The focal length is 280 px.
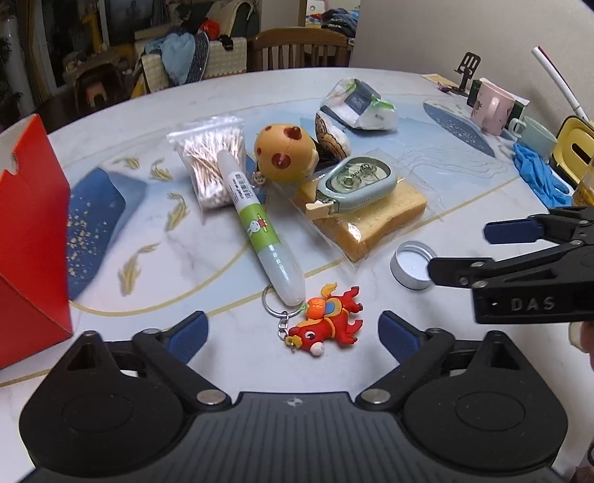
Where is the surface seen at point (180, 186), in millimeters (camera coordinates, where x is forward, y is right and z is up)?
(265, -118, 56)

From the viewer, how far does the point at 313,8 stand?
143.71 inches

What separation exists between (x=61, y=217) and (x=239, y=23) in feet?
6.435

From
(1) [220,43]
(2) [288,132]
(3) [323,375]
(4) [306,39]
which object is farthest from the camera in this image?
(1) [220,43]

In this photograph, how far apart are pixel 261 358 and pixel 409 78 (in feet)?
2.473

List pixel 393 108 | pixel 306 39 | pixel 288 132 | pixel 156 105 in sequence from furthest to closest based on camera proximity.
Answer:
1. pixel 306 39
2. pixel 156 105
3. pixel 393 108
4. pixel 288 132

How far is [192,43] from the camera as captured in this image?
131.0 centimetres

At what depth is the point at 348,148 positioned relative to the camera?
10.54 inches

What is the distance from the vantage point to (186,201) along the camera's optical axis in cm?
25.1

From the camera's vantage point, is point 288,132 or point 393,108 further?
point 393,108

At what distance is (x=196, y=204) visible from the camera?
25.0cm

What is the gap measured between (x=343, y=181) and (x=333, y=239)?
0.155 ft

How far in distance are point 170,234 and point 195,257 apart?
0.036 meters

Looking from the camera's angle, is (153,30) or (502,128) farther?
(153,30)

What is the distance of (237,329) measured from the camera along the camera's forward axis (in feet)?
0.581

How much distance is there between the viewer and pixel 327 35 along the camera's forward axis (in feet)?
3.140

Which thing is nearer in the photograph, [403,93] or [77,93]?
[403,93]

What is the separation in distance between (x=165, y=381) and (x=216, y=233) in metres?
0.172

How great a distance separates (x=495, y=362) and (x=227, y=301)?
0.166 metres

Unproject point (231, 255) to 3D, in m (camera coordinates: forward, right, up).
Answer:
(0.216, -0.051, -0.011)

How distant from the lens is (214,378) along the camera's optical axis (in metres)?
0.154

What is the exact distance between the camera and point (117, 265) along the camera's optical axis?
0.200m

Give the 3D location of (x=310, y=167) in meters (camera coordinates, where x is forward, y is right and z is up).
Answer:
(0.208, 0.010, 0.056)
